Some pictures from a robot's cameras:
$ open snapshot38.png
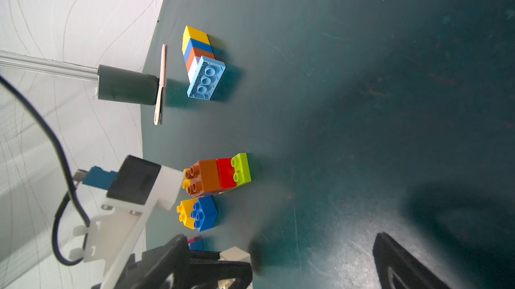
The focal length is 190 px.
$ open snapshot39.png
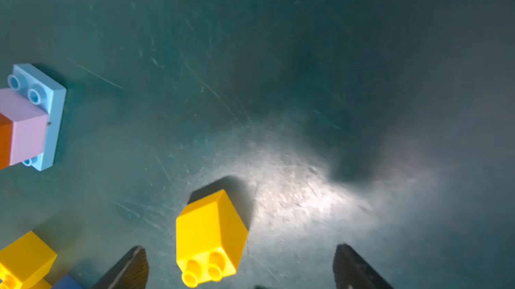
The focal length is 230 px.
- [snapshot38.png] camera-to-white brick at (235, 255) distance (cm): 20.2
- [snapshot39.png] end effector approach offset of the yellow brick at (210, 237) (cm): 2.1
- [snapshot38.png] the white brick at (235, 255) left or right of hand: left
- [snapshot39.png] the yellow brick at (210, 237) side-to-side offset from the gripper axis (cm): left by 1.2
